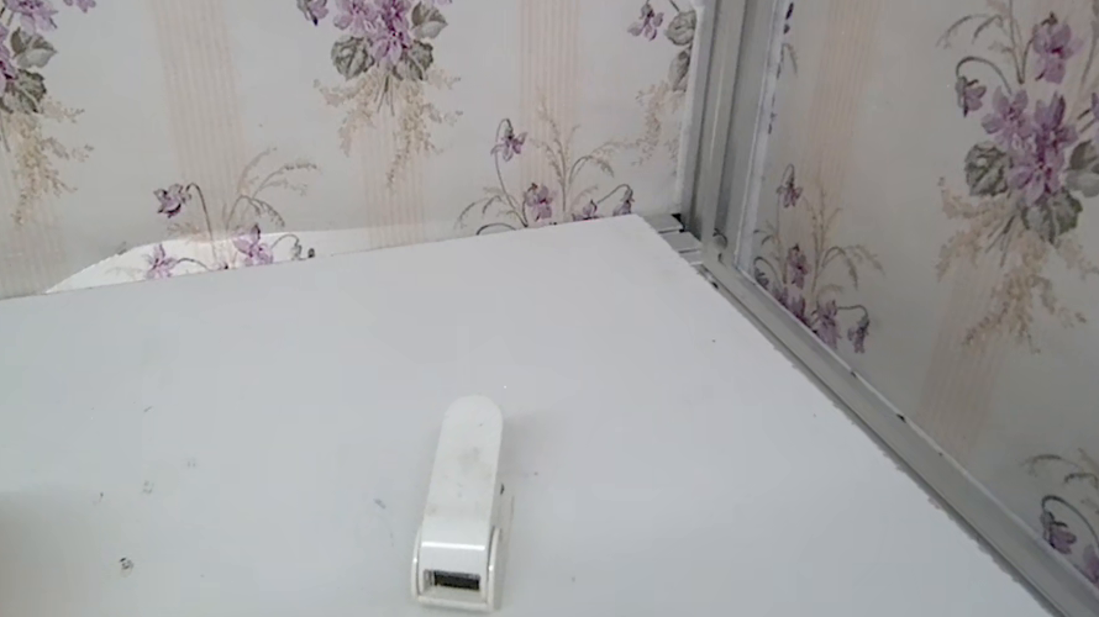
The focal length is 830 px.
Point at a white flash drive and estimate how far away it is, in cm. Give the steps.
Location: (463, 509)
Endpoints: (451, 607), (476, 397)
Size in the image = sqrt((476 - 451)**2 + (607 - 397)**2) = 211 px
True size ~ 6.9 cm
Depth = focal length * true size / size in the image = 830 * 6.9 / 211 = 27.1 cm
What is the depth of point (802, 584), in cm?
28.3
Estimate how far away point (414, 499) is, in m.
0.319
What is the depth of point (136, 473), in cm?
33.2
